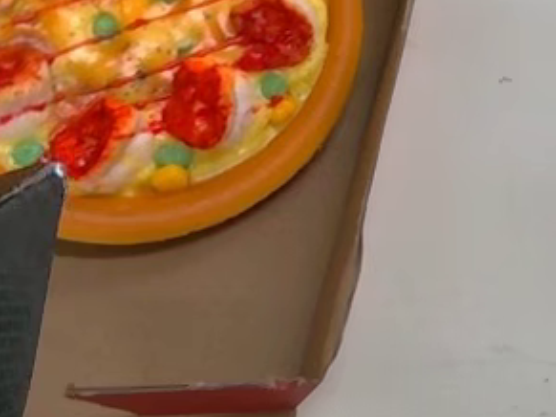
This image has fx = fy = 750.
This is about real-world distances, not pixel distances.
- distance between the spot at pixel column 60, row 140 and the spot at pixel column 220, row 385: 10.2 cm
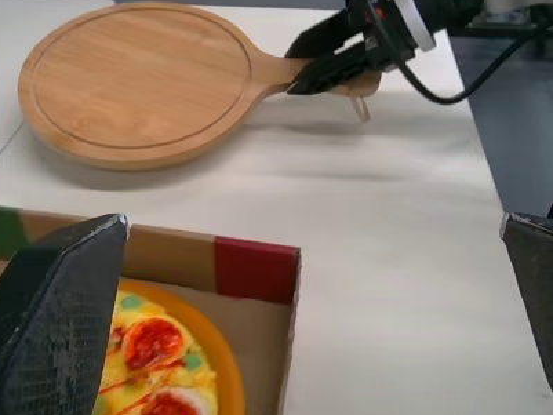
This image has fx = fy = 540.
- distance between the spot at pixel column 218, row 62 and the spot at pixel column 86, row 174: 14.2 cm
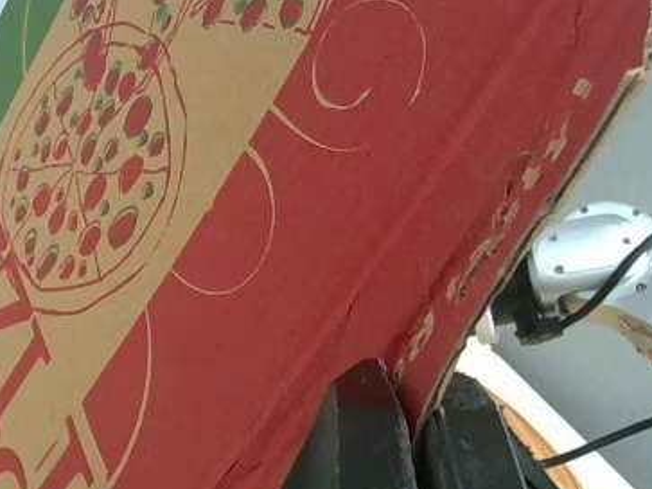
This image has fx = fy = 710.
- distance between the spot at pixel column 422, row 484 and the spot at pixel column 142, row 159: 12.2 cm
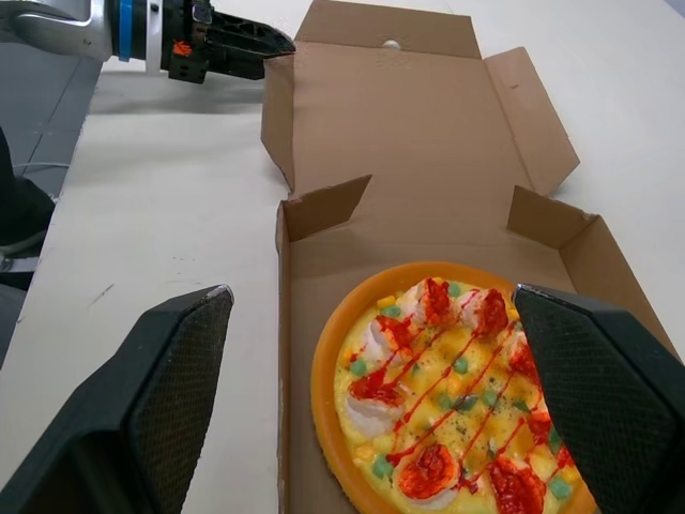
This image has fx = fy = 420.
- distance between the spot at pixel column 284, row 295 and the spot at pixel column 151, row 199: 13.4 cm
